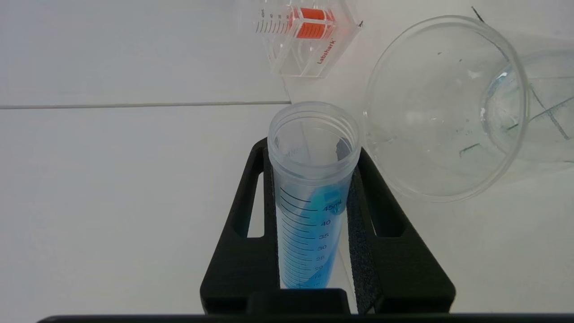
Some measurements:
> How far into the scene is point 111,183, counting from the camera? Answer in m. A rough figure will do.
0.32 m
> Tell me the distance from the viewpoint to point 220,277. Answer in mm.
69 mm
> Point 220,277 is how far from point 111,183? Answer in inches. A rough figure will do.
12 in
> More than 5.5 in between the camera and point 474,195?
yep
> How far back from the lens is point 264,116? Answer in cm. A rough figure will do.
44 cm
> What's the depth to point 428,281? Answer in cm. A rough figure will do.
7 cm
